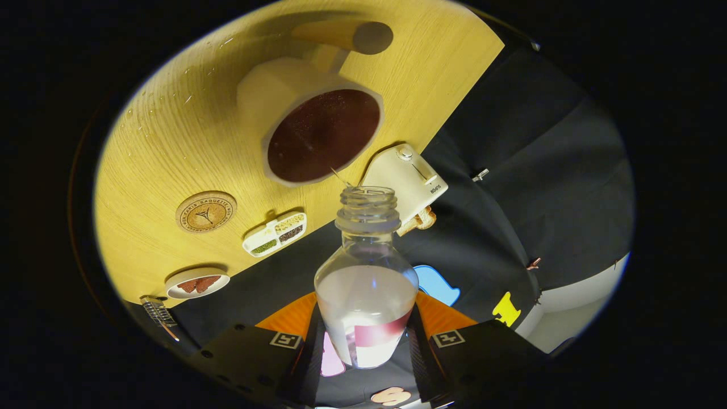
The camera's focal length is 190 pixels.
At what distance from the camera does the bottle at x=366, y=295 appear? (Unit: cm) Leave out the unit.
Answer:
8.4
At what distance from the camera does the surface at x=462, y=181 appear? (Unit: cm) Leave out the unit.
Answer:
93.0
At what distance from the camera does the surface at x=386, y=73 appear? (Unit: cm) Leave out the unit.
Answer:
18.9
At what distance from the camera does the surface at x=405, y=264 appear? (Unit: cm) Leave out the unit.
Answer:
10.1
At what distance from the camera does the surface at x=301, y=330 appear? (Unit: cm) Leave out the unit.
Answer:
7.5
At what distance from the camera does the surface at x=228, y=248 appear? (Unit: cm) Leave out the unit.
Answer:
28.7
